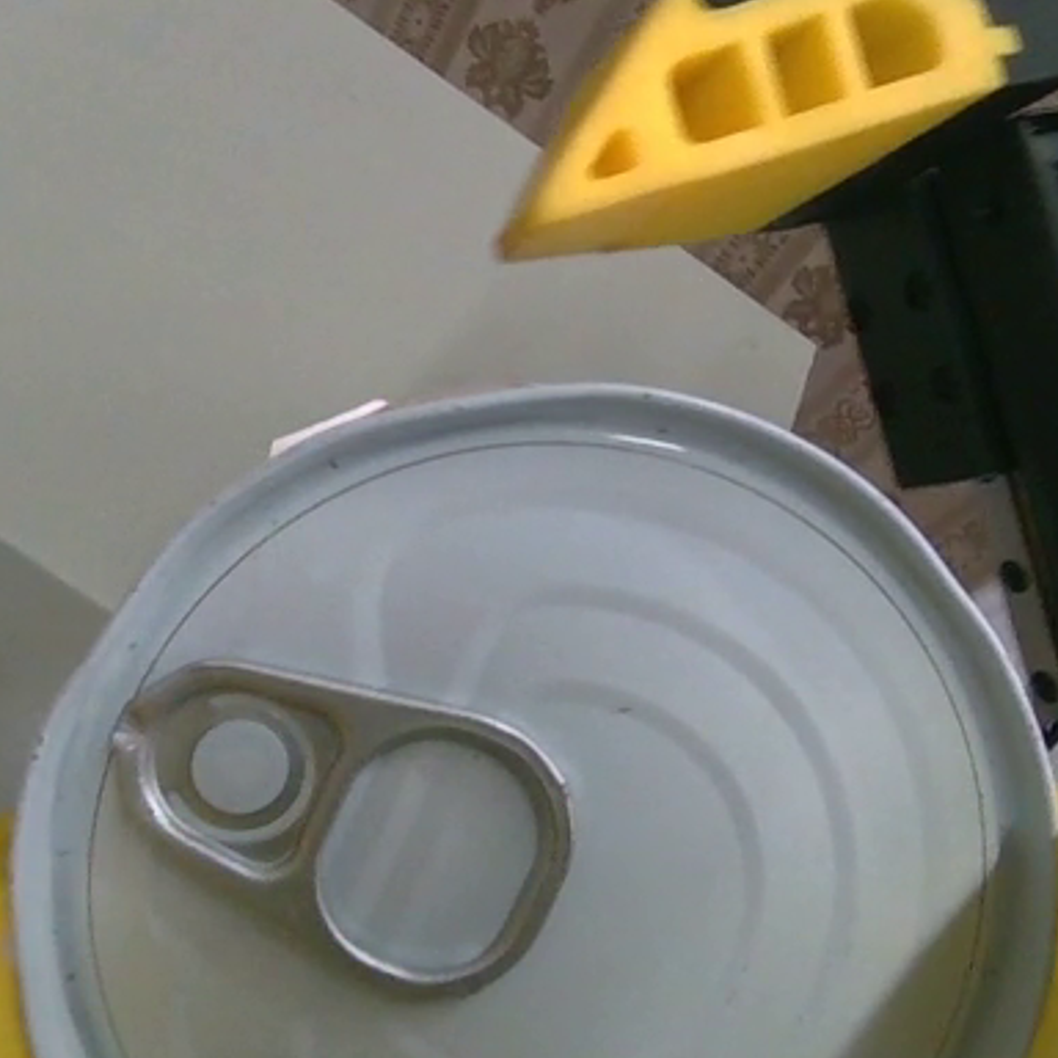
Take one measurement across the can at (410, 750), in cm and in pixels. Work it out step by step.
Physical size ≈ 7.1 cm
Opposite edges: (37, 750), (1042, 750)
Size in pixels = 1042 − 37 = 1005 px
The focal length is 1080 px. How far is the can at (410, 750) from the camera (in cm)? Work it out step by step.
Depth = focal length × physical size / size in pixels = 1080 × 7.1 / 1005 = 7.6 cm
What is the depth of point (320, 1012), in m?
0.071
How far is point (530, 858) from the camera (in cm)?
7.4
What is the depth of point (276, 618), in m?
0.077
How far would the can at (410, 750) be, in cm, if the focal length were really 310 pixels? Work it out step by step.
Depth = focal length × physical size / size in pixels = 310 × 7.1 / 1005 = 2.2 cm
